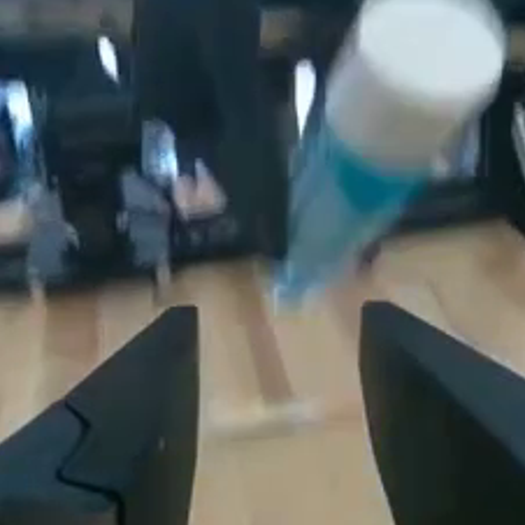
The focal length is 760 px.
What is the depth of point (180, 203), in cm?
71.9
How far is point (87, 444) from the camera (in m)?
0.065
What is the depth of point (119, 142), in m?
0.598
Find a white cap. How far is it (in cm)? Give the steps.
Pixel: (416, 70)
Endpoints: (349, 40), (487, 101)
Size in the image = sqrt((487 - 349)**2 + (101 - 40)**2) = 151 px
Real size ~ 2.3 cm
Depth = focal length * real size / size in the image = 760 * 2.3 / 151 = 11.6 cm
